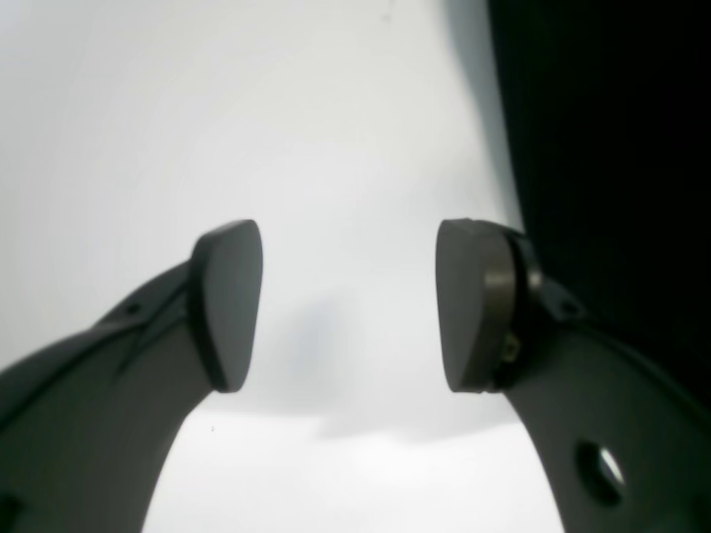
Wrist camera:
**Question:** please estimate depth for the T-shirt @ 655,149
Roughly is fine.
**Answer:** 17 centimeters

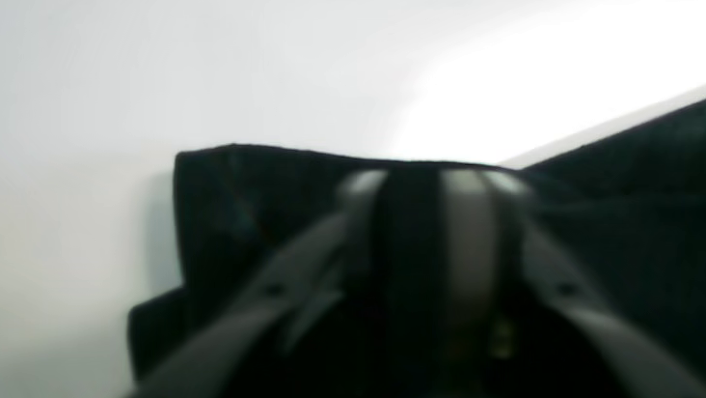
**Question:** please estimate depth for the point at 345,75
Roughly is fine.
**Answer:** 16 centimeters

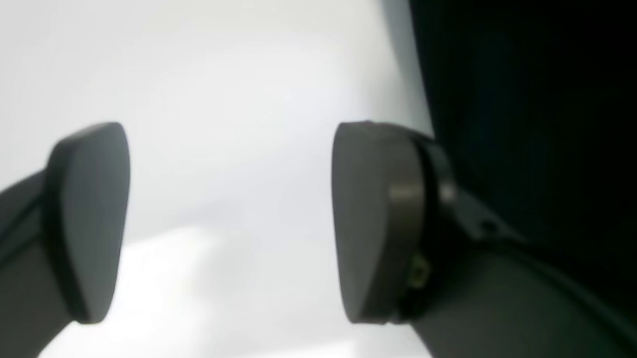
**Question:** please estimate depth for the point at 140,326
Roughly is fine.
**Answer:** 20 centimeters

